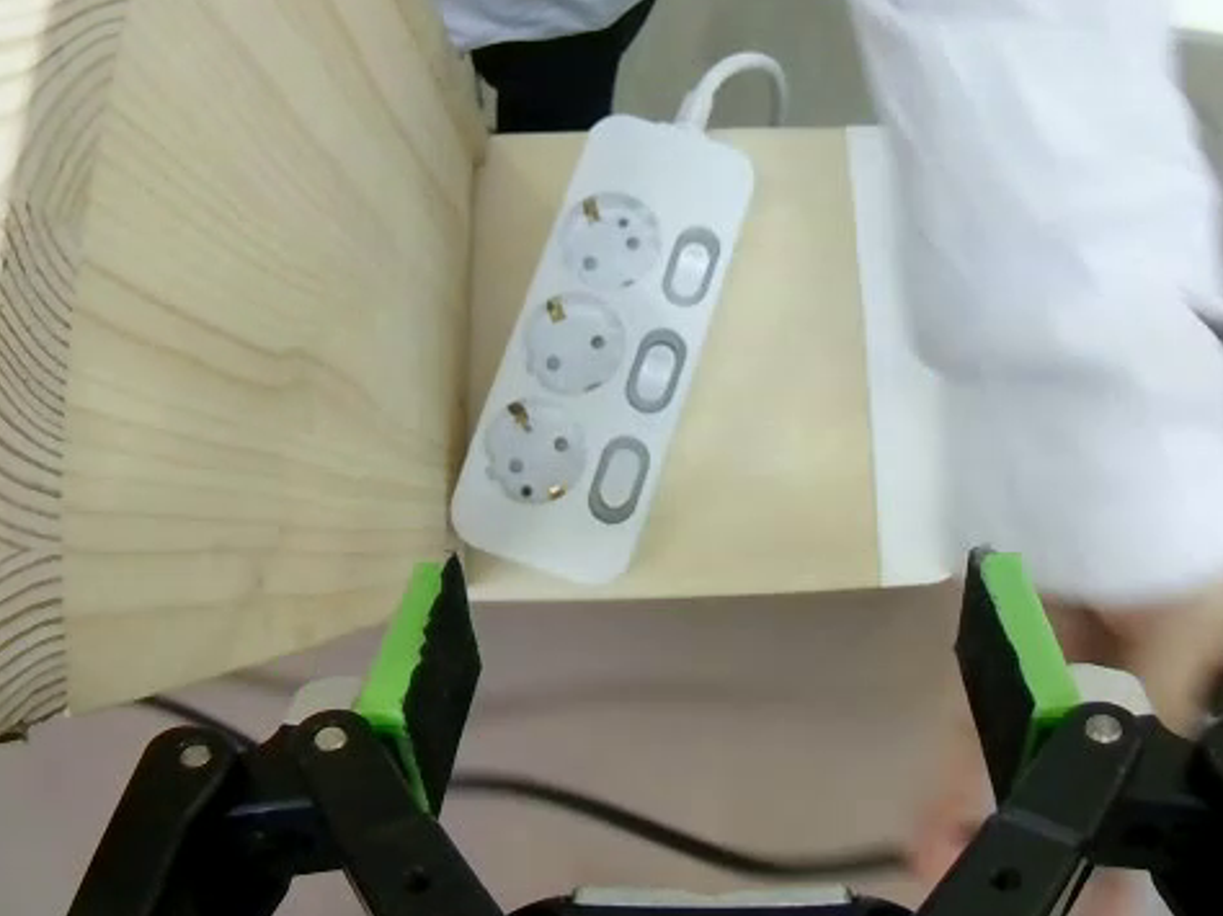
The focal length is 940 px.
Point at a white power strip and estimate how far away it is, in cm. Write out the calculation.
Position in the image: (563, 470)
Endpoints: (535, 275), (704, 331)
Size in the image = √((704 − 535)² + (331 − 275)²) = 178 px
Real size ≈ 6.8 cm
Depth = focal length × real size / size in the image = 940 × 6.8 / 178 = 35.9 cm
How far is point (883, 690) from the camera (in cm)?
40.7
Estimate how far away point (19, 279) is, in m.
0.091
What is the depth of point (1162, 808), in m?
0.083
